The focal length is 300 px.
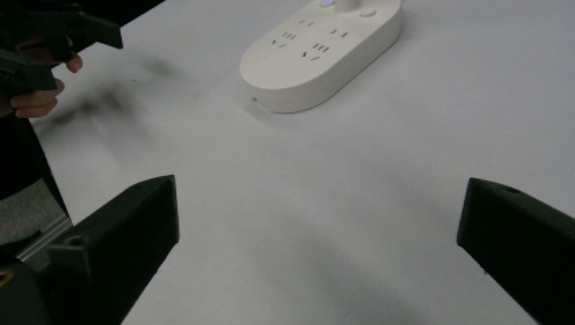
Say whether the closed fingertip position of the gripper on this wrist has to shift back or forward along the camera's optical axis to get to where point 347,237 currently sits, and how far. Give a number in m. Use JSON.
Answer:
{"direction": "forward", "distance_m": 0.076}

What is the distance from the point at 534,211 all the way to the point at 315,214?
14.2cm

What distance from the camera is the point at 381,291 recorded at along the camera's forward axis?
166 mm

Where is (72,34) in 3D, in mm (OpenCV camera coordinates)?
(-226, -136, 308)

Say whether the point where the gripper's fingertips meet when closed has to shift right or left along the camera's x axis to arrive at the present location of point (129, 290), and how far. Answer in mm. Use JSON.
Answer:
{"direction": "left", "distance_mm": 46}

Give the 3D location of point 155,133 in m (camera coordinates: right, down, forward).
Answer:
(-0.136, -0.031, 0.306)

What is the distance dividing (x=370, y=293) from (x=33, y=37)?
385 mm

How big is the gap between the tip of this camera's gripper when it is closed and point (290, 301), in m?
0.10

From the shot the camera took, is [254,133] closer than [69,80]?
Yes

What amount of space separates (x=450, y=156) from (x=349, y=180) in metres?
0.07

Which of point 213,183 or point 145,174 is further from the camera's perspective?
point 145,174

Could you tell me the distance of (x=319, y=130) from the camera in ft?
0.81

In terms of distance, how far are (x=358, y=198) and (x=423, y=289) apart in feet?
0.22

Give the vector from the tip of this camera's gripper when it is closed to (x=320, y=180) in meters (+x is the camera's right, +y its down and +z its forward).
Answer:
(0.016, 0.005, 0.106)

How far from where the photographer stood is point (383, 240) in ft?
0.60

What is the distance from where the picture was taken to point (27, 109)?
12.40 inches

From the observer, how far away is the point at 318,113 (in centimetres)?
25.8

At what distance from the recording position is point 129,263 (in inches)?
2.71

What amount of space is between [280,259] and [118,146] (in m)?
0.22

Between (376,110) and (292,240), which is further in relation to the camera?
(376,110)

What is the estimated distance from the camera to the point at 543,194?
0.17 metres

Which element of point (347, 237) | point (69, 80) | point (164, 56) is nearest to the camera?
point (347, 237)

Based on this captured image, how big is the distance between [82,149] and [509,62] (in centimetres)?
42.0

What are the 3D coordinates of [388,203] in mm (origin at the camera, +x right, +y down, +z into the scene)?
(67, 27, 194)

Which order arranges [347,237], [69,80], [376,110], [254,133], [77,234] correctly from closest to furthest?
1. [77,234]
2. [347,237]
3. [376,110]
4. [254,133]
5. [69,80]

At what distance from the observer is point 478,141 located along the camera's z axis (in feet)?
0.66

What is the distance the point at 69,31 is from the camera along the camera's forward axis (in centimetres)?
30.5
